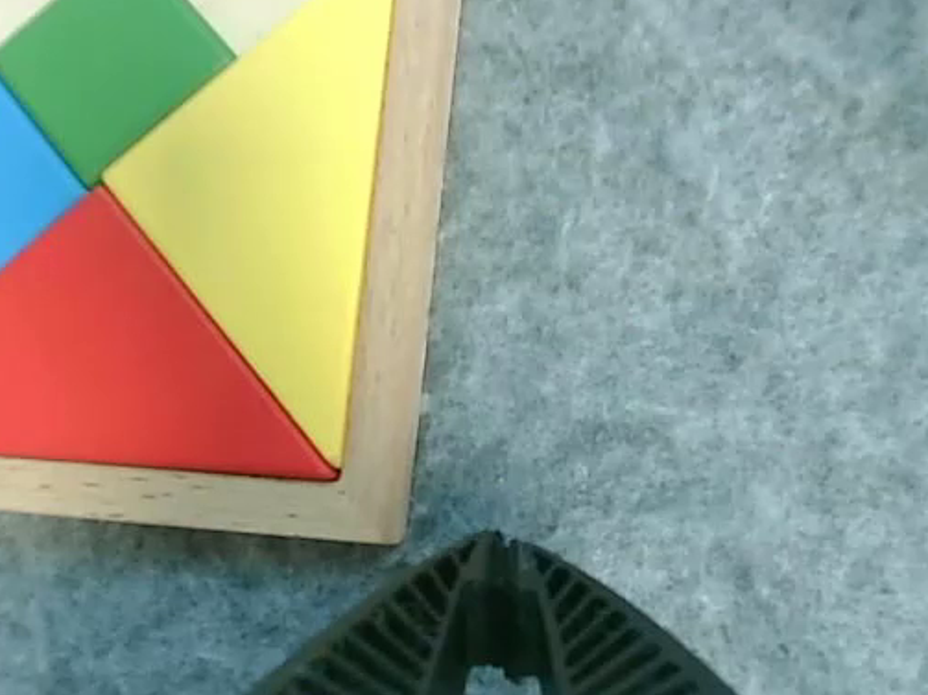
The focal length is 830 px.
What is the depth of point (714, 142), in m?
0.146
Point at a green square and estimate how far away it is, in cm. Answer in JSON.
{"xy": [104, 63], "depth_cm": 14.8}
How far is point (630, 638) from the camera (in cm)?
10.3
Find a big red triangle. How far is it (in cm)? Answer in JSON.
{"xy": [83, 358], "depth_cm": 14.0}
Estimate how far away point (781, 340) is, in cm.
13.9
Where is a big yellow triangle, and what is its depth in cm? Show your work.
Pixel: (248, 187)
Endpoints: (106, 182), (370, 212)
Span in the image = sqrt((370 - 106)^2 + (212 - 182)^2) = 266 px
Actual span ≈ 4.7 cm
Depth = focal length * actual span / span in the image = 830 * 4.7 / 266 = 14.7 cm
